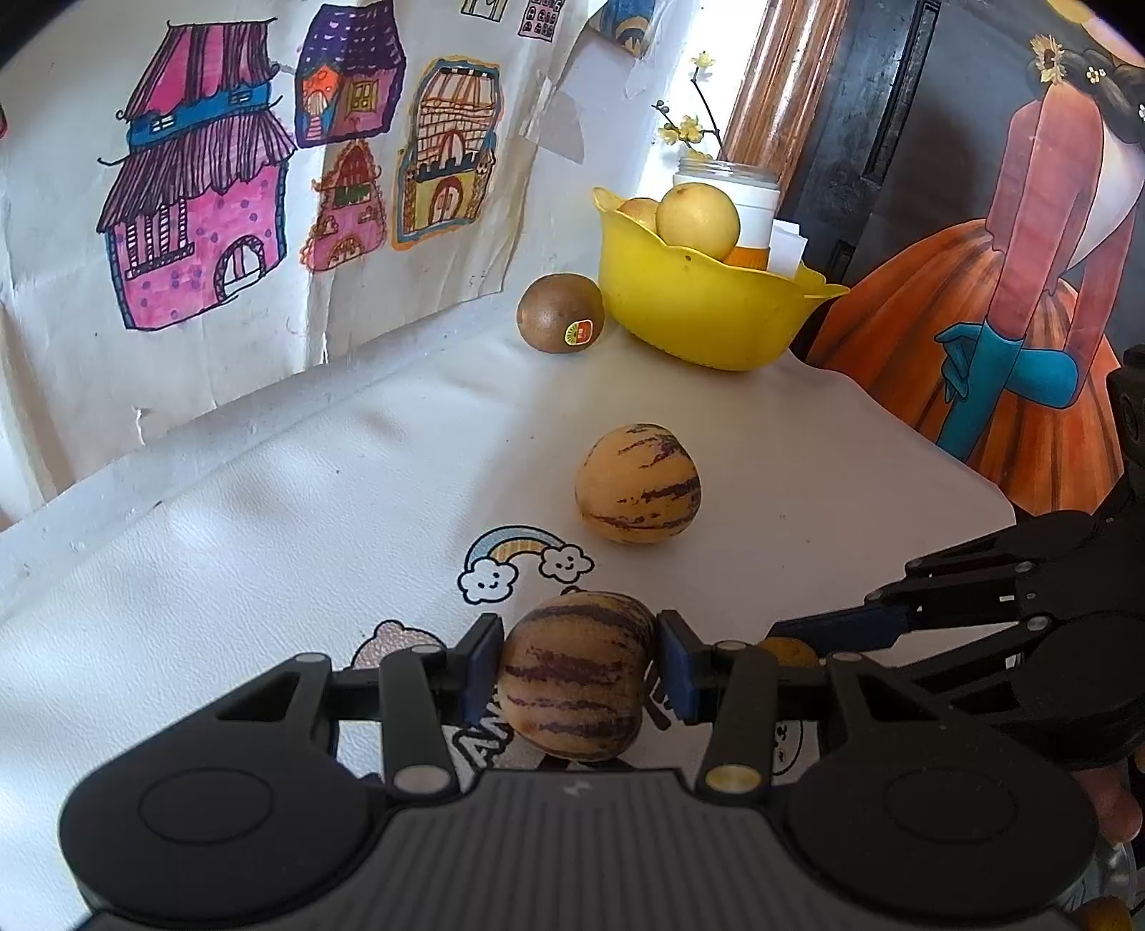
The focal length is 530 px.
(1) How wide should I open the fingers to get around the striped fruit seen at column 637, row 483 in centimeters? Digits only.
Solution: 5.1
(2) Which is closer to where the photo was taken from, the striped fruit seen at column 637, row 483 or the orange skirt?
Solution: striped fruit
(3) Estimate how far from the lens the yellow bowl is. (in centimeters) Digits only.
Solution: 34.9
